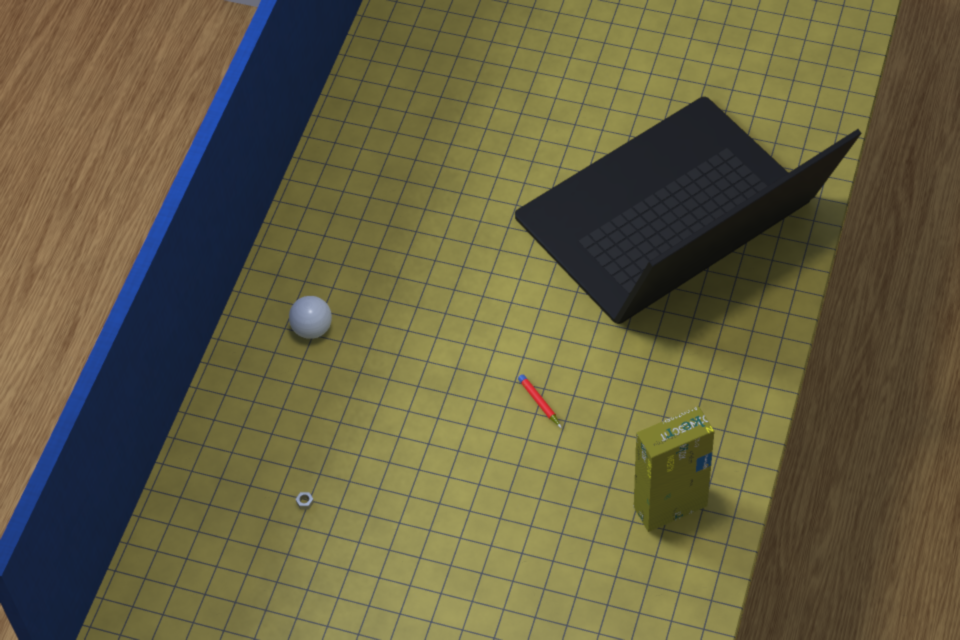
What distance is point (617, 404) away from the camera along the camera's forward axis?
2.766 m

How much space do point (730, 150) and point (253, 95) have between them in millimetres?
675

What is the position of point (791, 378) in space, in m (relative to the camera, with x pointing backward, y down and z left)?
(-2.777, 0.076, -0.406)

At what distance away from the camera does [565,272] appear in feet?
9.477

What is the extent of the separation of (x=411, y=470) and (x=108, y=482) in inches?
15.21

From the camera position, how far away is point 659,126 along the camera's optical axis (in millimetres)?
3011

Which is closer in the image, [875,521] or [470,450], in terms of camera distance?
[470,450]

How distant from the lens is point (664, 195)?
9.645 ft

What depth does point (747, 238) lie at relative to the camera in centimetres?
288.2

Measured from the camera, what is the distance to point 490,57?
3114 mm

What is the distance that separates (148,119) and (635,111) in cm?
131.7

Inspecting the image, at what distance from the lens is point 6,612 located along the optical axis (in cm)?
241.9

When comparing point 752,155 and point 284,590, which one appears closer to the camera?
point 284,590

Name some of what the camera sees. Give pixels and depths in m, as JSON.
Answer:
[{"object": "laptop", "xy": [668, 206], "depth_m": 2.929}, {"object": "pen", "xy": [538, 399], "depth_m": 2.763}]

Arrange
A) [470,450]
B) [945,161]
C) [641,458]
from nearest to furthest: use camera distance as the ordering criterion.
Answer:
[641,458], [470,450], [945,161]

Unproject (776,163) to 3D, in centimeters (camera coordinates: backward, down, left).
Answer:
(-296.5, -21.8, -41.2)

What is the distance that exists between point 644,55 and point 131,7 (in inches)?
57.65

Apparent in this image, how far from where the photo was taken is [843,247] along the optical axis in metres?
3.809
